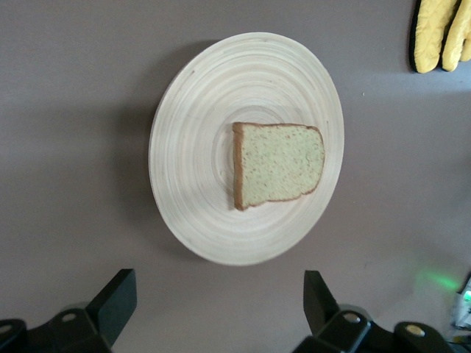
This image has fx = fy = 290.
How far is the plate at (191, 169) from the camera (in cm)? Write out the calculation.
Physical size ~ 30.1 cm
Edge pixels: (246, 33), (246, 265)
Size in the image = 265 - 33 = 232 px
Distance from the camera = focal length * physical size / size in the image = 290 * 30.1 / 232 = 37.6 cm
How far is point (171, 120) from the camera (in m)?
0.309
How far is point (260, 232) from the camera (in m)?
0.422
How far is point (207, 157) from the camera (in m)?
0.362
